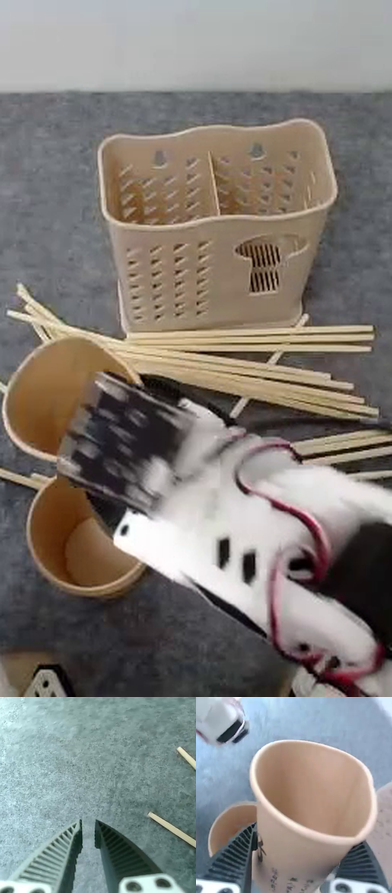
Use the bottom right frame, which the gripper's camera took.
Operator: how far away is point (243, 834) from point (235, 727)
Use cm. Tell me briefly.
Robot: Just about 13.5 cm.
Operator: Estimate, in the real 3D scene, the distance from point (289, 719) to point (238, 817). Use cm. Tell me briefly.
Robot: Close to 26.8 cm.
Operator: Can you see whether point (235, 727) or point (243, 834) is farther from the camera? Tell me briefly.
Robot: Point (235, 727), I'd say.
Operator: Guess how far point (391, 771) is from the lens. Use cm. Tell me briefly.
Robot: Looks like 41.9 cm.
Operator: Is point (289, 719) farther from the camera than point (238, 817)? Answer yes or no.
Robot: yes
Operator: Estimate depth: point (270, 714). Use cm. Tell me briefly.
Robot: 39.2 cm or so.
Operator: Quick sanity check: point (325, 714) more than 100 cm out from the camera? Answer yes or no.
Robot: no
